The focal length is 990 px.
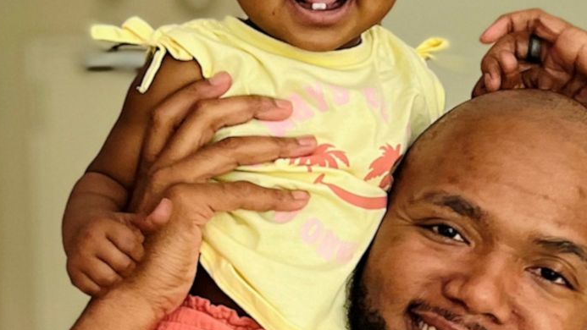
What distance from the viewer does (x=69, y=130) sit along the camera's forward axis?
5502mm

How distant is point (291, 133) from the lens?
3.52ft

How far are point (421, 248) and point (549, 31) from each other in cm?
36

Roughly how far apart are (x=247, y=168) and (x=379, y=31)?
263 millimetres

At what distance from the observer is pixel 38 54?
17.8 ft

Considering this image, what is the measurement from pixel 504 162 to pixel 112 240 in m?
0.44

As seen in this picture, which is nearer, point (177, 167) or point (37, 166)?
point (177, 167)

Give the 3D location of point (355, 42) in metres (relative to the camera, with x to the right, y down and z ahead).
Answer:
(0.07, -0.14, 1.16)

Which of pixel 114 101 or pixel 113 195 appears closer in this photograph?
pixel 113 195

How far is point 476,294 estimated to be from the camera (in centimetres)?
106

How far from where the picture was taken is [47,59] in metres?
5.45

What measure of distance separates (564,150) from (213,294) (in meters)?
0.43

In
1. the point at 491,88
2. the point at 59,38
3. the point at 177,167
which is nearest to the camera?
the point at 177,167

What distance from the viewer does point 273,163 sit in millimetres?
1061

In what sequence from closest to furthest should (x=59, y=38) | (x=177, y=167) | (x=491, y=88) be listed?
(x=177, y=167), (x=491, y=88), (x=59, y=38)

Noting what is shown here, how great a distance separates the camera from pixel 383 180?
3.75 ft

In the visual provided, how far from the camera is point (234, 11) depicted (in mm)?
4775

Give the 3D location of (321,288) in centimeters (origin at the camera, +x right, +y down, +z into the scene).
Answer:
(3, 13, 106)

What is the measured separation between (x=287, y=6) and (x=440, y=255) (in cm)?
32

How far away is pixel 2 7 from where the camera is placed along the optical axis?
5.44 m

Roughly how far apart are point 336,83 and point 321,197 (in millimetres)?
129

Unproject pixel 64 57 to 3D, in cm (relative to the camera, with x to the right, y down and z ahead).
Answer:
(-123, -59, 545)

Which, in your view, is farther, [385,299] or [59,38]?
[59,38]
